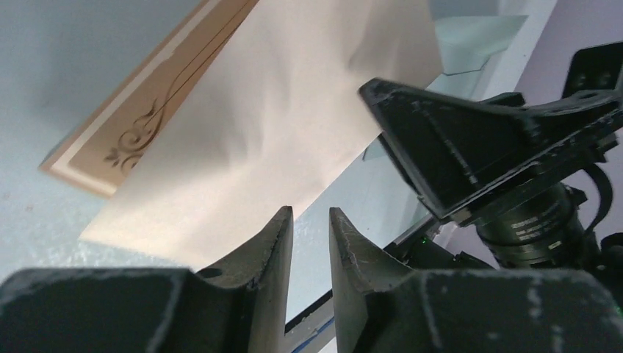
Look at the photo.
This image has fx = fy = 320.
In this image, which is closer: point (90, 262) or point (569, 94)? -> point (90, 262)
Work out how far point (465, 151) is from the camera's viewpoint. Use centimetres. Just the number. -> 16.7
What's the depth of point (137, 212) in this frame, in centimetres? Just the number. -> 14.9
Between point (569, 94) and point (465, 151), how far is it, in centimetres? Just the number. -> 11.4
